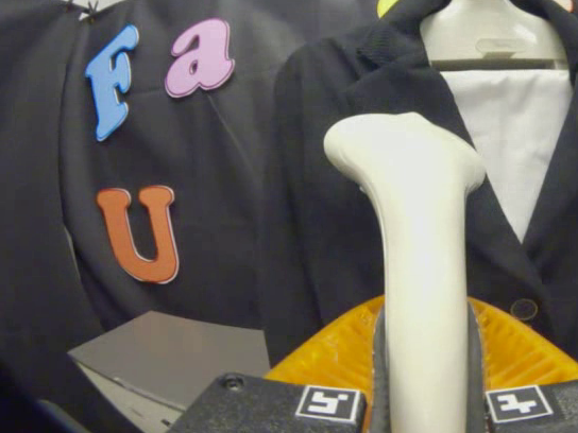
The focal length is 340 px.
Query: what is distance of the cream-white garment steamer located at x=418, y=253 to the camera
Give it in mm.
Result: 111 millimetres from the camera.
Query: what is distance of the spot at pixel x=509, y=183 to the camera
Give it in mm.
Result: 218 millimetres from the camera.
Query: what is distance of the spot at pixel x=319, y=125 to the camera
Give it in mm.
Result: 258 millimetres from the camera.
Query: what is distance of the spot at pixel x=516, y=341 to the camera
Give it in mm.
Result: 87 millimetres from the camera.
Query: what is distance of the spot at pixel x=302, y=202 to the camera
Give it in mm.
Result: 267 millimetres from the camera.
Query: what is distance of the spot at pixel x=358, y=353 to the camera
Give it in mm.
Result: 104 millimetres from the camera.
